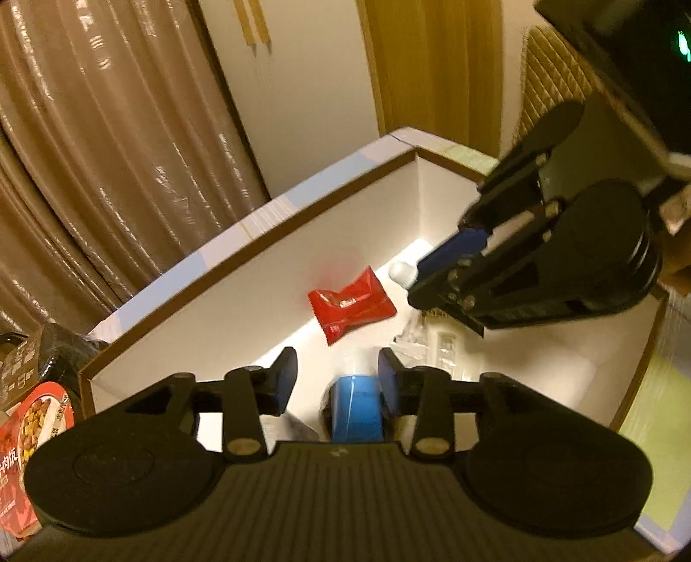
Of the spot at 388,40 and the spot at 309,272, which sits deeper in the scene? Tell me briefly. The spot at 388,40 is the farther one.
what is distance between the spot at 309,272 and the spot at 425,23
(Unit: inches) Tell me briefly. I get 21.5 inches.
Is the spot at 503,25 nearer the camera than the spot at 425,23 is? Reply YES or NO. NO
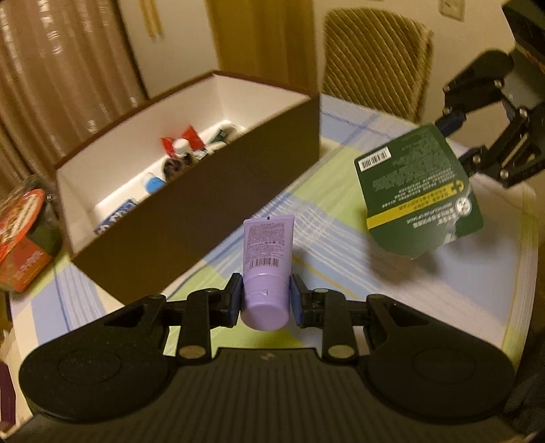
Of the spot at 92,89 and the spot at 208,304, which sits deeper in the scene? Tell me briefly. The spot at 92,89 is the farther one.
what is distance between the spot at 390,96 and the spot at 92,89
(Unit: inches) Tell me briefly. I get 55.3 inches.
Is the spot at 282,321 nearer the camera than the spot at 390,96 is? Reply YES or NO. YES
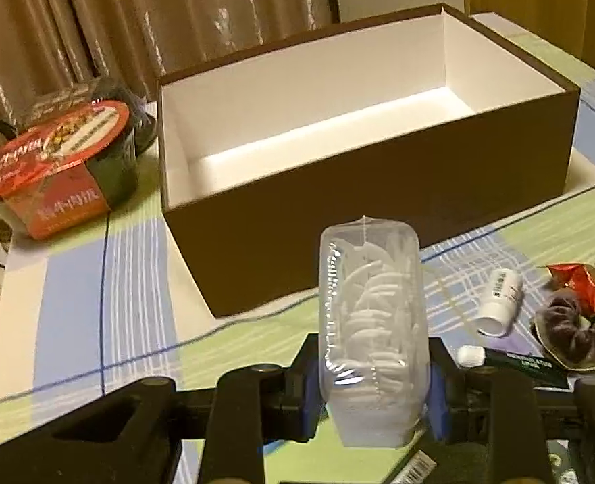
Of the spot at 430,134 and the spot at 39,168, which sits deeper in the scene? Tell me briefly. The spot at 39,168 is the farther one.
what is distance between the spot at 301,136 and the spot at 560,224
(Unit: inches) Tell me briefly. I get 12.1 inches.
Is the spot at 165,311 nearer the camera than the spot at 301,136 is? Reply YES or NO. YES
